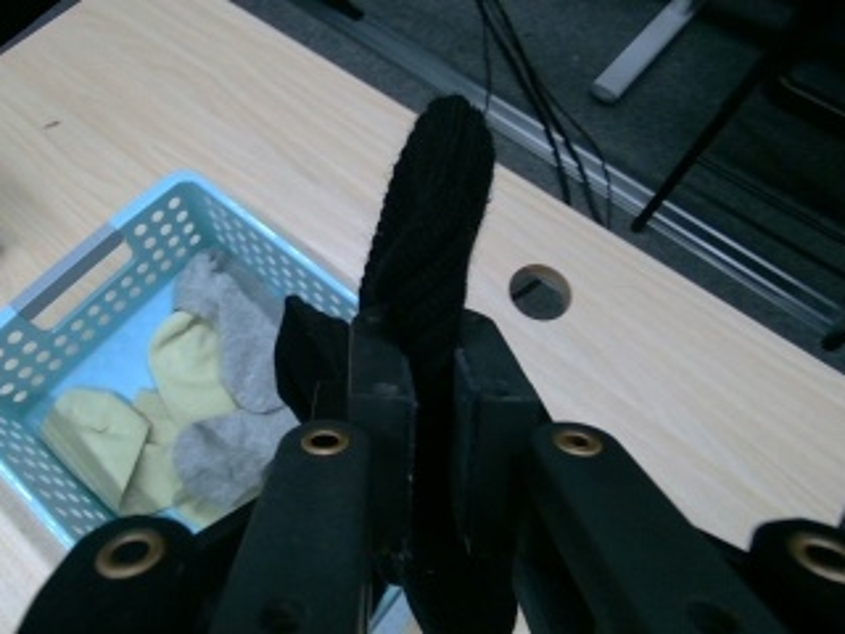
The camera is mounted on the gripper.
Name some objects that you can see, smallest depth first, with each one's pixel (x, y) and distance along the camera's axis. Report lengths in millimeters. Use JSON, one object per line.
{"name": "gray sock", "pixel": [220, 463], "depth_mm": 361}
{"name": "pale yellow sock", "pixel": [157, 484], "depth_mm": 383}
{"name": "pale yellow sock", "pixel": [96, 434], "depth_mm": 393}
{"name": "pale yellow sock", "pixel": [183, 355], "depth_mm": 420}
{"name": "gray sock", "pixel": [246, 315], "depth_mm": 420}

